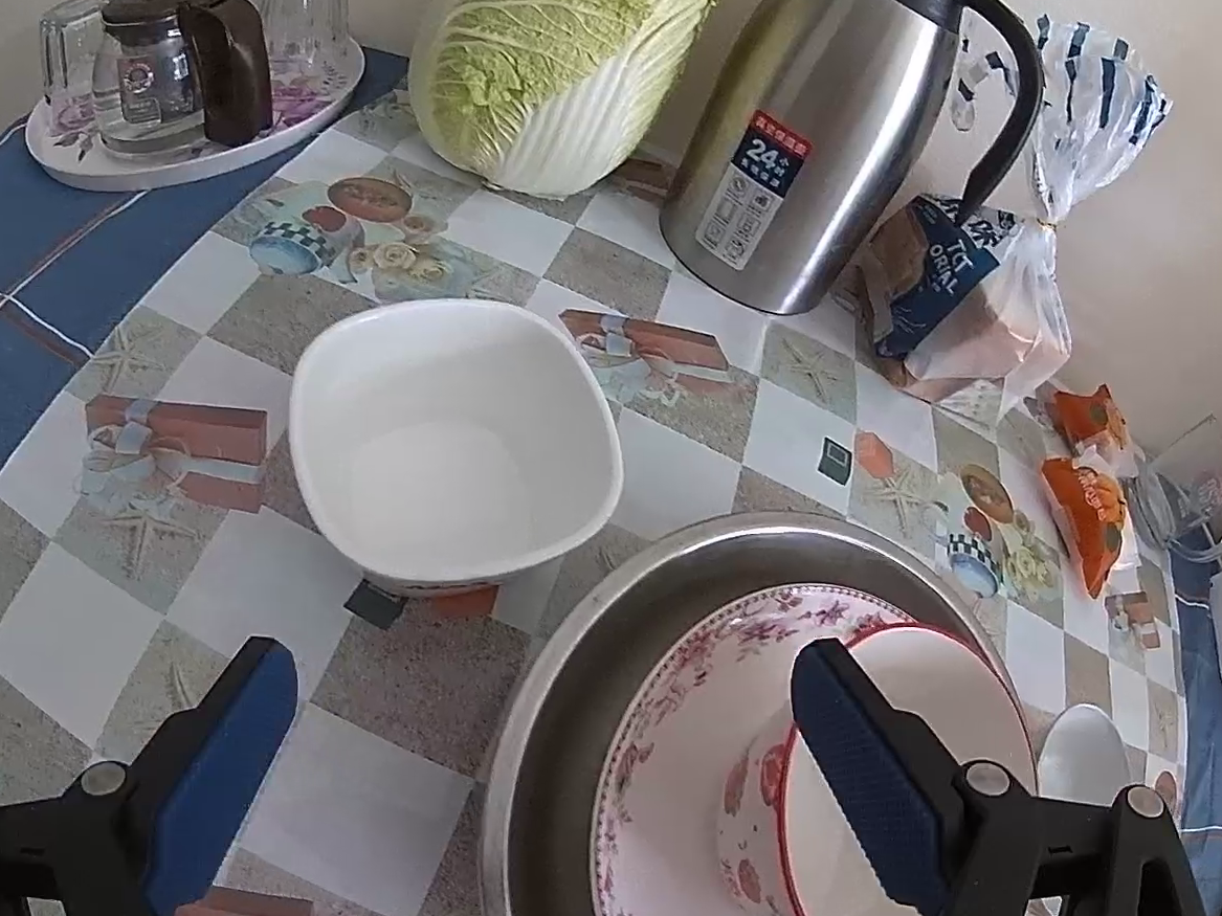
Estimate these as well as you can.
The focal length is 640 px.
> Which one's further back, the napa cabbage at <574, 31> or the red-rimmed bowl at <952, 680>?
the napa cabbage
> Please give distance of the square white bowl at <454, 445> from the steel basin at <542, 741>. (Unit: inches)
5.6 in
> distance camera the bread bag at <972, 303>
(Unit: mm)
295 mm
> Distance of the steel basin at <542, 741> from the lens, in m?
0.169 m
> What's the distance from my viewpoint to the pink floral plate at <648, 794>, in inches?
7.2 in
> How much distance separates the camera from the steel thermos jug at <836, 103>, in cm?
26.4 cm
